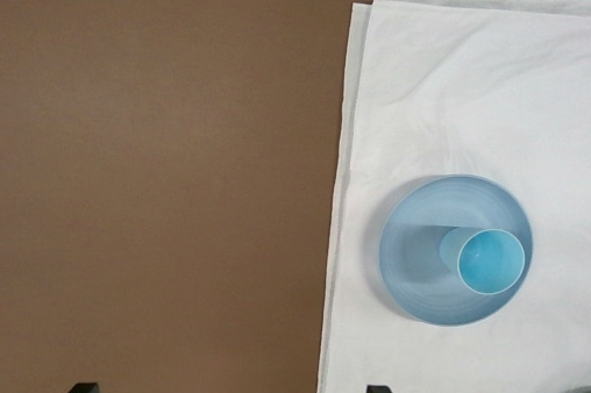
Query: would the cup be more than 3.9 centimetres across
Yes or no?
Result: yes
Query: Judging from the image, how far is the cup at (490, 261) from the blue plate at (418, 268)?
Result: about 8.9 centimetres
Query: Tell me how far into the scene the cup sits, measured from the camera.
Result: about 53.8 centimetres
